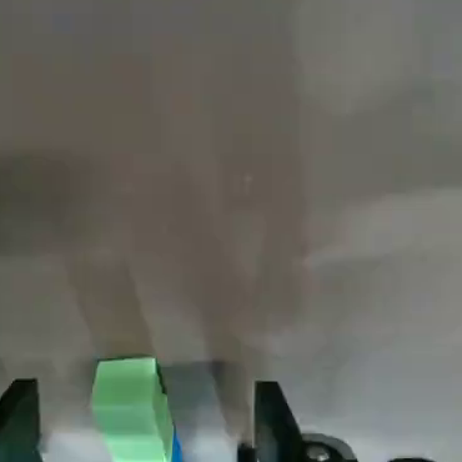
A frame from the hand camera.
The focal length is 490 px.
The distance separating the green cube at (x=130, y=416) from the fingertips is 0.4 in.
